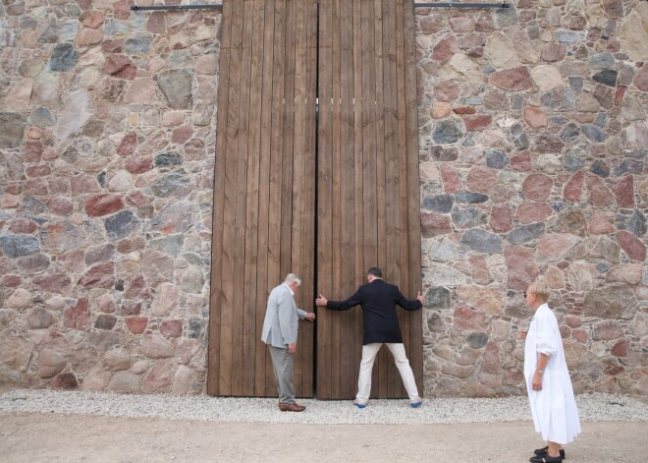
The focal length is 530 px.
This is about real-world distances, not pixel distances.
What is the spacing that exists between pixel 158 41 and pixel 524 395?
6548 millimetres

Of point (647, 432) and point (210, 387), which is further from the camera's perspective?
point (210, 387)

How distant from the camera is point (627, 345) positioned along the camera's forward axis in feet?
21.3

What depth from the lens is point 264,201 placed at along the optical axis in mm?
6840

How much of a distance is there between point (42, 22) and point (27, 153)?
1865 mm

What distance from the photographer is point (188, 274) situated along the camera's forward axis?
673cm

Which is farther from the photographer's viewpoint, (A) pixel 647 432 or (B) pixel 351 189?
(B) pixel 351 189

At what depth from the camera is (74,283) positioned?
677cm

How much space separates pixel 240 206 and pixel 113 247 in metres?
1.70

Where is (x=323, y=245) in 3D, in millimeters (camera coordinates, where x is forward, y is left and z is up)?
(6711, 6, -173)

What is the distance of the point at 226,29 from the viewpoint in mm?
7203

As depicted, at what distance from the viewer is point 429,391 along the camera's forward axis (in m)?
6.49

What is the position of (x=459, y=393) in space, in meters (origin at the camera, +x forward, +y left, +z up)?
(6.46, -1.64, -1.97)

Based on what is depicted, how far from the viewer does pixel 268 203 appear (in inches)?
269

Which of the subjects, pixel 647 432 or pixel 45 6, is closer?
pixel 647 432

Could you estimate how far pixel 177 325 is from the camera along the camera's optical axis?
21.8 ft

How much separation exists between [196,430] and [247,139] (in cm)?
360

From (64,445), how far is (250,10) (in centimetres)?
568

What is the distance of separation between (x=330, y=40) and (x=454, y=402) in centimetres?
487

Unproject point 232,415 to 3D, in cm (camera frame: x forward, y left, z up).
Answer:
(581, 100, -200)

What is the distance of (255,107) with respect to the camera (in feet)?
23.0
